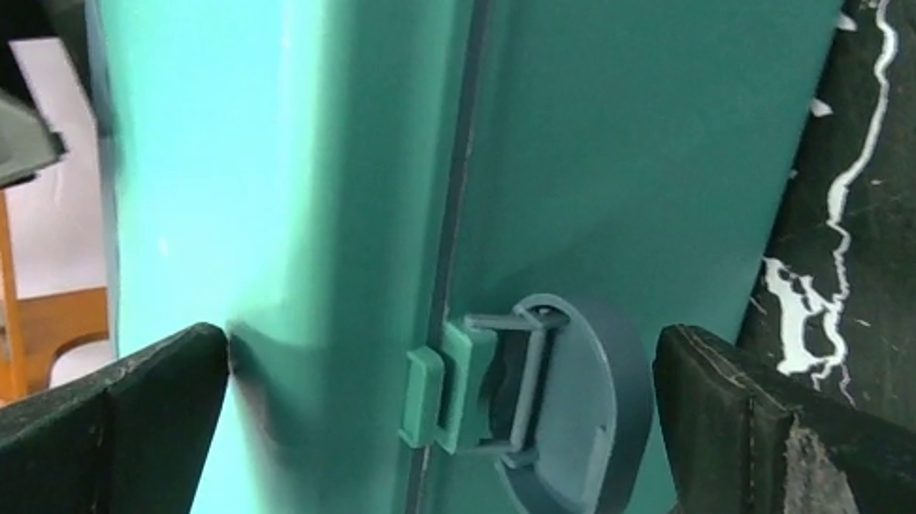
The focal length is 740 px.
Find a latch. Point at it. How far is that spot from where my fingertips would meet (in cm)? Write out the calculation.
Where the fingertips would meet: pixel (439, 335), depth ≈ 14.9 cm
Latch: pixel (539, 386), depth ≈ 14.6 cm
Ahead = object depth - fingertip depth = 14.6 - 14.9 = -0.3 cm
Right of the fingertips ≈ 2.0 cm
Down from the fingertips ≈ 1.0 cm
Straight-line distance = sqrt(ahead^2 + right^2 + down^2) = sqrt((-0.3)^2 + 2.0^2 + 1.0^2) = 2.3 cm
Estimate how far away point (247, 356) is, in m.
0.14
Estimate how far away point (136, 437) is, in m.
0.10
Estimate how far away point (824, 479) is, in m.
0.08
